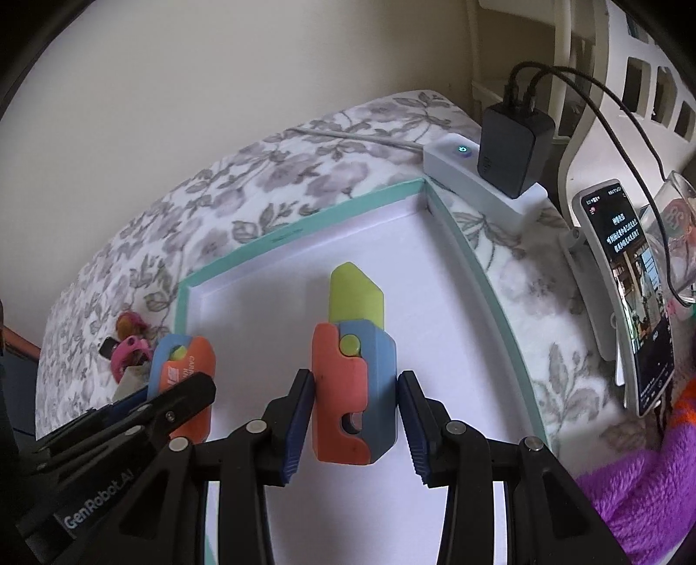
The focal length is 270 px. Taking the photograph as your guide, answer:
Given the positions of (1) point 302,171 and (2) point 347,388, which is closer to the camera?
(2) point 347,388

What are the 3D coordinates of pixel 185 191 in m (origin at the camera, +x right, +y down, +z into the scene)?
(-0.267, -0.184, 0.340)

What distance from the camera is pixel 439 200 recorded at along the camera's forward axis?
0.550ft

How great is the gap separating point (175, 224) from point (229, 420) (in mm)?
287

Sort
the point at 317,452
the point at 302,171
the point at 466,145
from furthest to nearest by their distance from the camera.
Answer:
the point at 302,171
the point at 466,145
the point at 317,452

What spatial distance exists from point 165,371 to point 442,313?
171mm

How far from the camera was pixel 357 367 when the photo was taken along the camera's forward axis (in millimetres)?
114

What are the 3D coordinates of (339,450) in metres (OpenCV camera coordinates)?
(-0.006, 0.061, 0.102)

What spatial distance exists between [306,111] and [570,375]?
45.6 cm

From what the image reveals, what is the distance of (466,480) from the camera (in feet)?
0.178

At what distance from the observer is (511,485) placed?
0.059m

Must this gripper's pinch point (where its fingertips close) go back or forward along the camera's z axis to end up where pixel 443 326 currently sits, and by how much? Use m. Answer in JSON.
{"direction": "forward", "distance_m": 0.031}

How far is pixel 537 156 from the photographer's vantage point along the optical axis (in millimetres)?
125

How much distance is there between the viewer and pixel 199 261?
25.4 centimetres

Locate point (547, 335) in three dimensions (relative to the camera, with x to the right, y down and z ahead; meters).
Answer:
(0.130, 0.020, 0.145)

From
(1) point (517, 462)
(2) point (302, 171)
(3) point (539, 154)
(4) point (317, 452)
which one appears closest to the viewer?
(1) point (517, 462)

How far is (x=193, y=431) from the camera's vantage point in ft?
0.380

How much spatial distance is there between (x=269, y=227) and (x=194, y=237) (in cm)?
11.4

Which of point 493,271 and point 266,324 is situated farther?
point 266,324

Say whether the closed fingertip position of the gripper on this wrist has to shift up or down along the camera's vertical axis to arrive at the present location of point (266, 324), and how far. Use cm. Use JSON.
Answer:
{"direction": "up", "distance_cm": 2.2}

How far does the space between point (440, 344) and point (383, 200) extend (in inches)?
4.33

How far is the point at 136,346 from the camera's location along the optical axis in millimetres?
188

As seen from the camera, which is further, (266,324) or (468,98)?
(468,98)

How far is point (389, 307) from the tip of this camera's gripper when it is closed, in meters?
0.063

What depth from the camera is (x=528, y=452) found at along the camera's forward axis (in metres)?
0.060

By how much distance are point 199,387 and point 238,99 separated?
0.402m

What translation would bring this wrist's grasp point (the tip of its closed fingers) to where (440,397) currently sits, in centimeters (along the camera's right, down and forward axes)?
(4.9, 1.7, 1.4)
